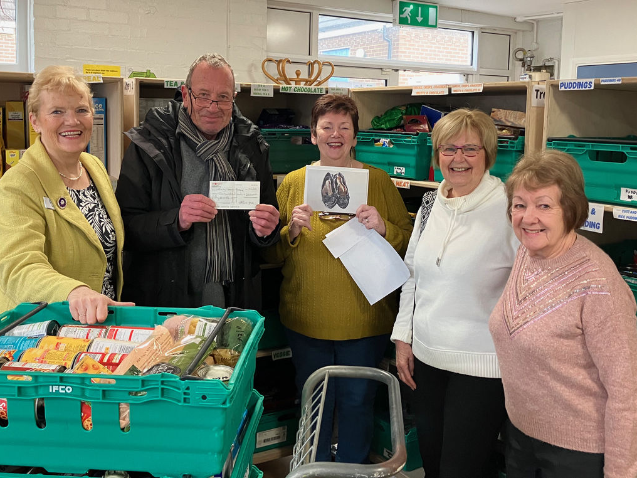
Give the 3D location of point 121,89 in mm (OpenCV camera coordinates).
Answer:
(-827, -629, 2592)

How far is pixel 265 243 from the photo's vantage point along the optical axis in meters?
2.36

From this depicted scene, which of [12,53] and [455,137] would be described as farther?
[12,53]

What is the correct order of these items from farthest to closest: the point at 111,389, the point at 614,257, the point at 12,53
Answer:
the point at 12,53
the point at 614,257
the point at 111,389

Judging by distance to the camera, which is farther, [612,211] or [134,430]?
[612,211]

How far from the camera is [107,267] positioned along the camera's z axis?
203cm

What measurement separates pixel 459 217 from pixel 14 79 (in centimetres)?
188

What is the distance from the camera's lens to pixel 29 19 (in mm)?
5643

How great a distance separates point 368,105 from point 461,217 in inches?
50.8

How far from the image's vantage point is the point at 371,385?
8.76 feet

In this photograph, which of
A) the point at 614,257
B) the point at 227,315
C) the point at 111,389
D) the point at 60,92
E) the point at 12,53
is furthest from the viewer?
the point at 12,53

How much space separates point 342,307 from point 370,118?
3.71 feet

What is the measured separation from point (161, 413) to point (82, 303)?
492mm

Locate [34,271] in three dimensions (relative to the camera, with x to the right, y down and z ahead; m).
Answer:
(-0.73, 0.09, 1.59)

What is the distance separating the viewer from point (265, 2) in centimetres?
678

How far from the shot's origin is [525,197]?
5.42 ft

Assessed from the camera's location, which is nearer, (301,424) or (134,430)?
(134,430)

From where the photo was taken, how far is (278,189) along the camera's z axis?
269cm

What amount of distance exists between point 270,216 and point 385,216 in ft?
1.91

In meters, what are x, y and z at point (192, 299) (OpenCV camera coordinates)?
(-0.48, 0.23, 2.35)

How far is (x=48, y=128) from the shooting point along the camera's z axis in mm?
1886

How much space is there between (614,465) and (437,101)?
2193mm

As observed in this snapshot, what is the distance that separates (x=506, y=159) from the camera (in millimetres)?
2466
